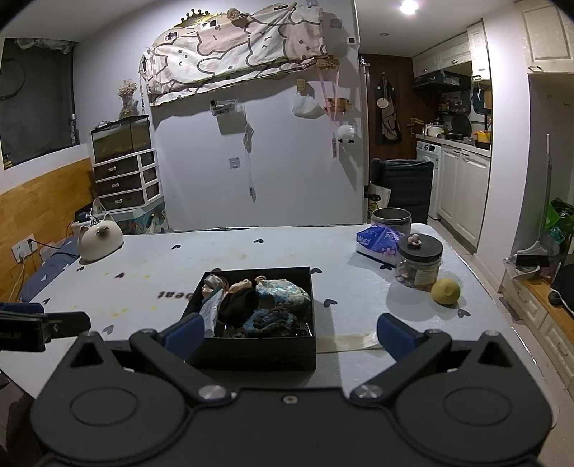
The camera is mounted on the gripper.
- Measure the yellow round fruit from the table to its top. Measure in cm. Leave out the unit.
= 4.2
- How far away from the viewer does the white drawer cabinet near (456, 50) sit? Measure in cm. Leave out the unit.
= 161.3
